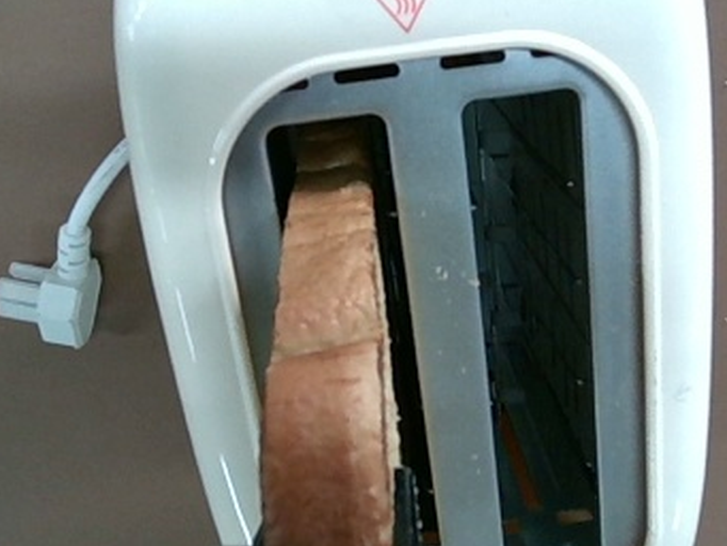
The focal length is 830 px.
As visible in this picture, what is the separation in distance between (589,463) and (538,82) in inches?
4.05

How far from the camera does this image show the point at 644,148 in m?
0.170

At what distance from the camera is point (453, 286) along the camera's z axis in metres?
0.187

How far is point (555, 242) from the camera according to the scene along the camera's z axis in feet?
0.667

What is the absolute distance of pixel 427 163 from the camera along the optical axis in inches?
6.89

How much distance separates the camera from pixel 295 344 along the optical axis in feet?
0.447

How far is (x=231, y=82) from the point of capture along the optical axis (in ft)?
0.526

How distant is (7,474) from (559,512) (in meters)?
0.272

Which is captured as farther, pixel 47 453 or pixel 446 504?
pixel 47 453

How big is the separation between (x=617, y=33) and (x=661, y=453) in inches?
4.03

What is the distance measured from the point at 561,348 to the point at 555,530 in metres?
0.050

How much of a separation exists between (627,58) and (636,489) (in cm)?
10.7

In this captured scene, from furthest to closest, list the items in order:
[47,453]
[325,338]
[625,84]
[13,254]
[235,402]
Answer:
[47,453]
[13,254]
[235,402]
[625,84]
[325,338]

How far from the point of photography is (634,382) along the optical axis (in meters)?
0.194

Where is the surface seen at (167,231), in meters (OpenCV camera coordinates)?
(-0.041, -0.009, 0.174)

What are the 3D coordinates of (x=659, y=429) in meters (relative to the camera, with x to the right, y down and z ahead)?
(0.071, 0.037, 0.198)

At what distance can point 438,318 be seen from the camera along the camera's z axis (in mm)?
191

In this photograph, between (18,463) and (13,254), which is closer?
(13,254)

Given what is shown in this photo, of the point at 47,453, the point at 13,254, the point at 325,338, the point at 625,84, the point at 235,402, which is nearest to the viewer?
the point at 325,338

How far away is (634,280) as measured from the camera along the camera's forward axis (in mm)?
184

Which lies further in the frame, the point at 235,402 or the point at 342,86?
the point at 235,402

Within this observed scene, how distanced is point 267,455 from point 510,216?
12.5 centimetres

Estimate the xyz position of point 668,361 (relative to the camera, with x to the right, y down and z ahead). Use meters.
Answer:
(0.071, 0.020, 0.191)
